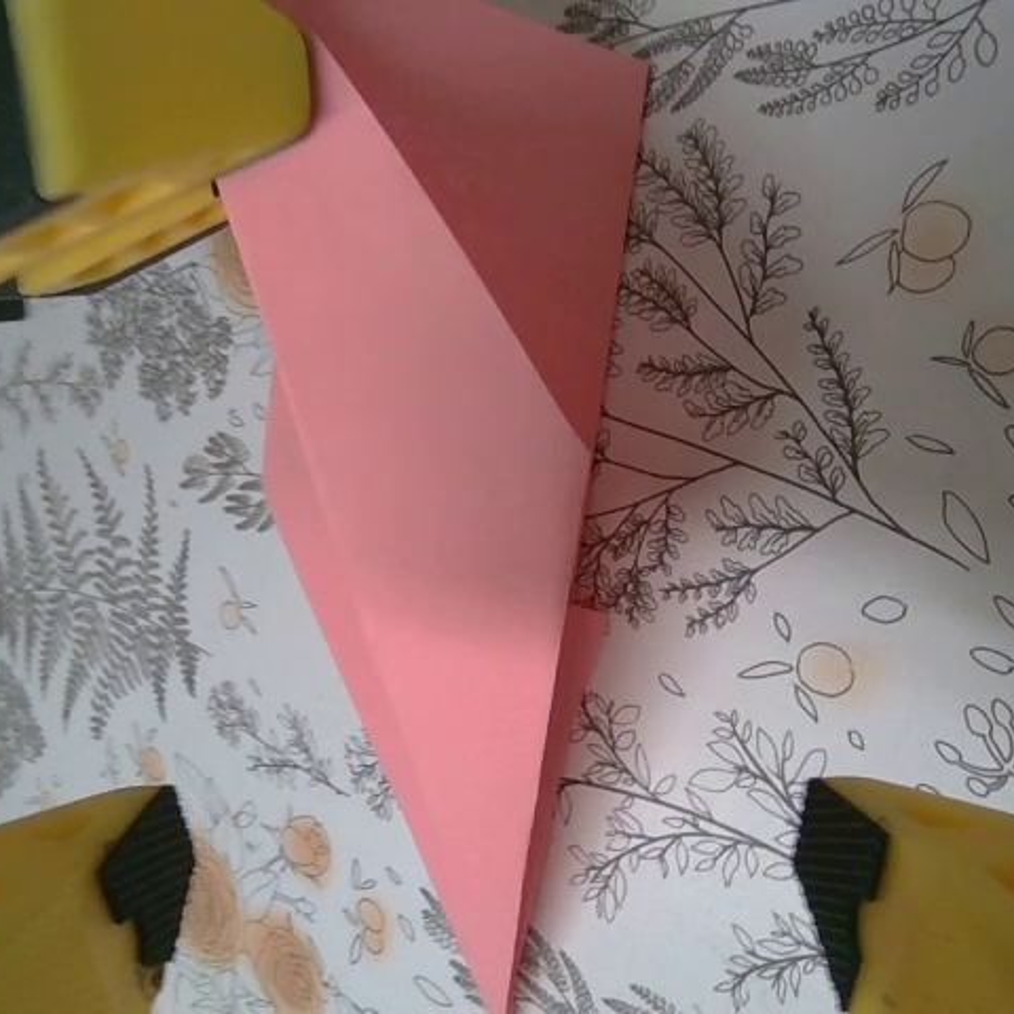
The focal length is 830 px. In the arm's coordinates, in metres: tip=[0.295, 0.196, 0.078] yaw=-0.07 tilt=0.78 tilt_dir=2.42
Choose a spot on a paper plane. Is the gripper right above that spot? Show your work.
Paper plane: pixel (440, 486)
Where the gripper would land: (723, 706)
Offset right in the image ≈ -0.031 m
Offset up in the image ≈ 0.039 m
Image right, in the arm's axes = (cos(yaw), sin(yaw)) = (cos(-0.07), sin(-0.07)) = (0.998, -0.070)
Image up, in the arm's axes = (-sin(yaw), cos(yaw)) = (0.070, 0.998)
Move = offset right * image right + offset up * image up = -0.031 * (0.998, -0.070) + 0.039 * (0.070, 0.998) = (-0.028, 0.041) m
New position = tip + move = (0.295, 0.196) + (-0.028, 0.041) = (0.267, 0.237) m
Length of the move = sqrt((-0.028)^2 + 0.041^2) = 0.050 m
Lined up (within 0.02 m)? 0.050 >= 0.02, so no
